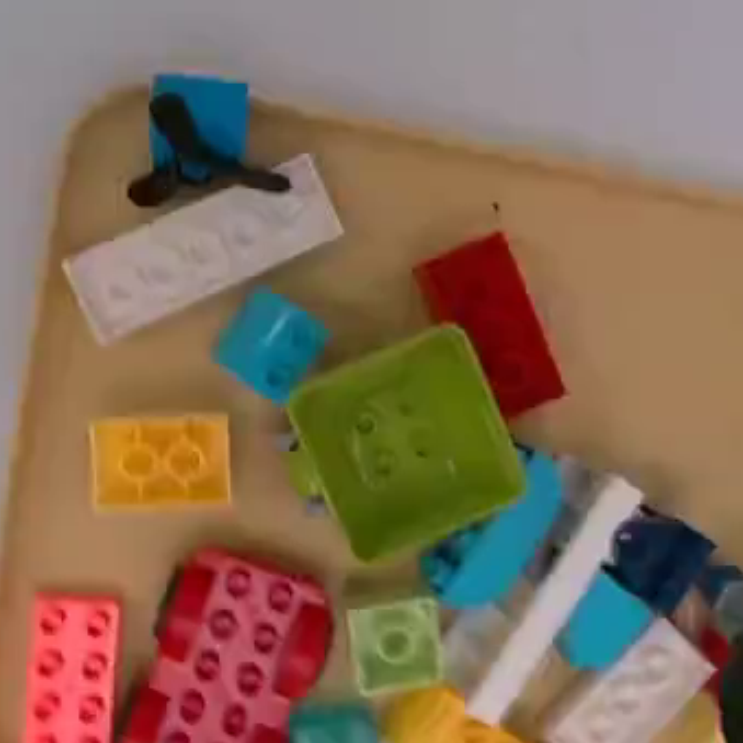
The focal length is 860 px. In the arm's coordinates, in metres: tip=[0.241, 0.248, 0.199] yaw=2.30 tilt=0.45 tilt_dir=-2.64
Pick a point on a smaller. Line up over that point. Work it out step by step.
Smaller: pixel (272, 340)
Going straight down, the gripper lands at: (246, 453)
Error right in the picture ≈ 0.008 m
Error up in the picture ≈ 0.042 m
Picture right, in the arm's axes = (cos(yaw), sin(yaw)) = (cos(2.30), sin(2.30)) = (-0.666, 0.746)
Picture up, in the arm's axes = (-sin(yaw), cos(yaw)) = (-0.746, -0.666)
Move = error right * picture right + error up * picture up = 0.008 * (-0.666, 0.746) + 0.042 * (-0.746, -0.666) = (-0.037, -0.022) m
Goal = tip + move = (0.241, 0.248) + (-0.037, -0.022) = (0.204, 0.226) m
Distance to move = sqrt((-0.037)^2 + (-0.022)^2) = 0.043 m
Already lined up (within 0.02 m)? 0.043 >= 0.02, so no
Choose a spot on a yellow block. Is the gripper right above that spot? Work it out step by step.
Yellow block: pixel (154, 463)
Going straight down, the gripper lands at: (246, 453)
Error right in the picture ≈ -0.033 m
Error up in the picture ≈ 0.000 m
Picture right, in the arm's axes = (cos(yaw), sin(yaw)) = (cos(2.30), sin(2.30)) = (-0.666, 0.746)
Picture up, in the arm's axes = (-sin(yaw), cos(yaw)) = (-0.746, -0.666)
Move = error right * picture right + error up * picture up = -0.033 * (-0.666, 0.746) + 0.000 * (-0.746, -0.666) = (0.022, -0.025) m
Goal = tip + move = (0.241, 0.248) + (0.022, -0.025) = (0.263, 0.223) m
Distance to move = sqrt(0.022^2 + (-0.025)^2) = 0.033 m
Lined up (within 0.02 m)? 0.033 >= 0.02, so no
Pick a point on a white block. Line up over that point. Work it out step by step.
White block: pixel (619, 709)
Going straight down, the gripper lands at: (246, 453)
Error right in the picture ≈ 0.141 m
Error up in the picture ≈ -0.100 m
Picture right, in the arm's axes = (cos(yaw), sin(yaw)) = (cos(2.30), sin(2.30)) = (-0.666, 0.746)
Picture up, in the arm's axes = (-sin(yaw), cos(yaw)) = (-0.746, -0.666)
Move = error right * picture right + error up * picture up = 0.141 * (-0.666, 0.746) + (-0.100) * (-0.746, -0.666) = (-0.019, 0.172) m
Goal = tip + move = (0.241, 0.248) + (-0.019, 0.172) = (0.222, 0.420) m
Distance to move = sqrt((-0.019)^2 + 0.172^2) = 0.173 m
Already lined up (within 0.02 m)? 0.173 >= 0.02, so no
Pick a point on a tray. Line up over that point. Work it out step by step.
Tray: pixel (671, 292)
Going straight down, the gripper lands at: (246, 453)
Error right in the picture ≈ 0.165 m
Error up in the picture ≈ 0.060 m
Picture right, in the arm's axes = (cos(yaw), sin(yaw)) = (cos(2.30), sin(2.30)) = (-0.666, 0.746)
Picture up, in the arm's axes = (-sin(yaw), cos(yaw)) = (-0.746, -0.666)
Move = error right * picture right + error up * picture up = 0.165 * (-0.666, 0.746) + 0.060 * (-0.746, -0.666) = (-0.155, 0.083) m
Goal = tip + move = (0.241, 0.248) + (-0.155, 0.083) = (0.086, 0.331) m
Distance to move = sqrt((-0.155)^2 + 0.083^2) = 0.176 m
Already lined up (within 0.02 m)? 0.176 >= 0.02, so no
